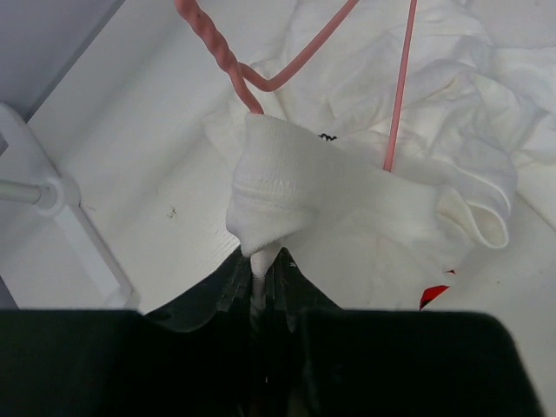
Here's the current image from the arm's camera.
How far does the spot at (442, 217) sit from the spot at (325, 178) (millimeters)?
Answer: 117 millimeters
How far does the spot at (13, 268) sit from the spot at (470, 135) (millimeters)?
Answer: 610 millimeters
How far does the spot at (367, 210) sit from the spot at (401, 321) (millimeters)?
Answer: 132 millimeters
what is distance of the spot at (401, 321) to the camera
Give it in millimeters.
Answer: 33 millimeters
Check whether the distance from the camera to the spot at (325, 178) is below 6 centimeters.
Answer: no
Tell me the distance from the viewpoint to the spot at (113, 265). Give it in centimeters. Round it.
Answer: 44 centimeters
